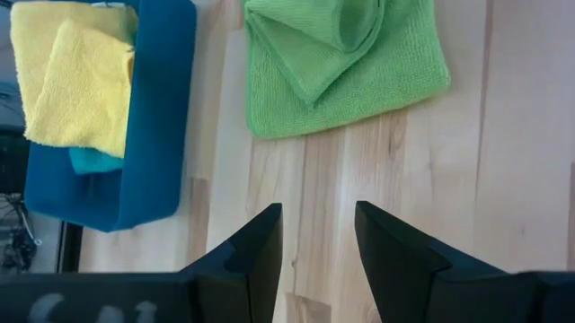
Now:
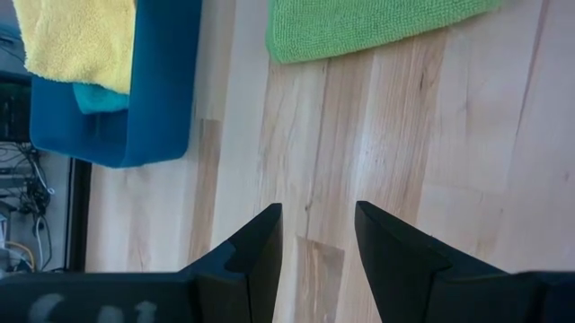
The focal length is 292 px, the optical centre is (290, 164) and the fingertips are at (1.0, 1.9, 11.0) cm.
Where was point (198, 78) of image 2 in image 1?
[188, 141]
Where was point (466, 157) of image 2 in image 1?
[435, 211]
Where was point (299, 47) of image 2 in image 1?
[277, 127]
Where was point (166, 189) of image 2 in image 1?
[157, 248]
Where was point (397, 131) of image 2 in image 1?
[372, 190]
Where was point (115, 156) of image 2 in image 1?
[108, 218]
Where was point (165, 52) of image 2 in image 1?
[158, 120]
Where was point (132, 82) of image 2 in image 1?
[126, 146]
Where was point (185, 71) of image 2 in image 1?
[176, 135]
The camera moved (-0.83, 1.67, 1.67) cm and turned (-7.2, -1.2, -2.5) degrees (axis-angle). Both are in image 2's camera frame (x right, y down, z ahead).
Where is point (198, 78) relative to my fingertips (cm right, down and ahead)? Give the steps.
Same point in image 1: (188, 141)
Lens distortion: small
Without the rotation = (188, 141) rotated by (7.2, 1.2, 2.5) degrees = (195, 99)
Disparity in y = 99 - 78 = 21 px
Pixels from centre = 99 - 164 = -65 px
Depth = (focal length × move down - pixels from centre × move ahead) / disparity = (292 × 1.67 - (-65) × 1.67) / 21 = (487.64 - (-108.55)) / 21 = 596.19 / 21 = 28.4 cm
Right of the camera = (x - centre x) × depth / focal length = (198 - 290) × 28.4 / 292 = -8.9 cm
Down from the camera = (y - centre y) × depth / focal length = (78 - 164) × 28.4 / 292 = -8.4 cm
Offset = (right, down, depth) - fingertips = (-8.9, -8.4, 28.4) - (1.0, 1.9, 11.0) = (-9.9, -10.3, 17.4) cm
Between the fingers? no
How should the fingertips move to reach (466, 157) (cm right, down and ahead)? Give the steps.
Same point in image 1: (435, 211)
Lens distortion: small
Without the rotation = (435, 211) rotated by (7.2, 1.2, 2.5) degrees = (439, 181)
Disparity in x = 439 - 466 = -27 px
Pixels from centre = 439 - 290 = 149 px
Depth = (focal length × move right - pixels from centre × move ahead) / disparity = (292 × (-0.83) - 149 × 1.67) / (-27) = (-242.36 - 248.83) / (-27) = -491.19 / (-27) = 18.2 cm
Right of the camera = (x - centre x) × depth / focal length = (466 - 290) × 18.2 / 292 = 11.0 cm
Down from the camera = (y - centre y) × depth / focal length = (157 - 164) × 18.2 / 292 = -0.4 cm
Offset = (right, down, depth) - fingertips = (11.0, -0.4, 18.2) - (1.0, 1.9, 11.0) = (10.0, -2.3, 7.2) cm
Between the fingers? no
